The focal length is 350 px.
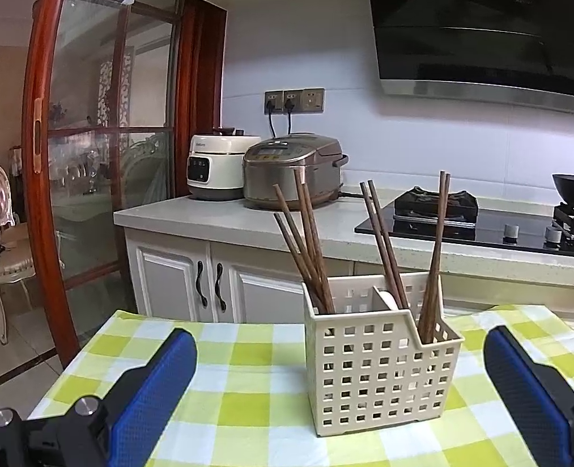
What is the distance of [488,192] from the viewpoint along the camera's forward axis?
1048 millimetres

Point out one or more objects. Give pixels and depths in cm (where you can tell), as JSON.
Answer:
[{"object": "black glass hob", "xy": [505, 234]}, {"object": "bronze metal rice cooker", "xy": [292, 164]}, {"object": "black range hood", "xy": [505, 8], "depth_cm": 68.7}, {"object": "pale speckled stone countertop", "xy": [206, 217], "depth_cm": 94.7}, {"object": "white electric cooker", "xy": [214, 169], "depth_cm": 114.4}]

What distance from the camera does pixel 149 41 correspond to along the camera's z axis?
120.5 centimetres

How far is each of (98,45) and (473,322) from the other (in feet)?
4.566

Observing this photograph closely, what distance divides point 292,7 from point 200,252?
1.044m

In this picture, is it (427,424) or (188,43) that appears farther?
(188,43)

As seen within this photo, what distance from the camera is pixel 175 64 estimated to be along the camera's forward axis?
1.344 meters

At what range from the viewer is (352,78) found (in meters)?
1.185

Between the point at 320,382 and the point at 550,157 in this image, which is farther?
the point at 550,157

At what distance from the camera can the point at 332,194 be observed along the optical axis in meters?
1.109

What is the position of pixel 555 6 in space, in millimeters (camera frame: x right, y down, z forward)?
(713, -648, 601)

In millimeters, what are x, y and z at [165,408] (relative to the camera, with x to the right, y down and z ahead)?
(-40, 54, 95)

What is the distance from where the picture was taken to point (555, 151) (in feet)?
2.952

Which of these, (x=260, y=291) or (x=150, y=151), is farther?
(x=150, y=151)

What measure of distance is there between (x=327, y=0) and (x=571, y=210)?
114.4cm

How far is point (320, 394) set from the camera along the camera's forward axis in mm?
297

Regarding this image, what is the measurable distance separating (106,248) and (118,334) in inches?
32.39

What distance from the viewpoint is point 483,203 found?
104.0 cm
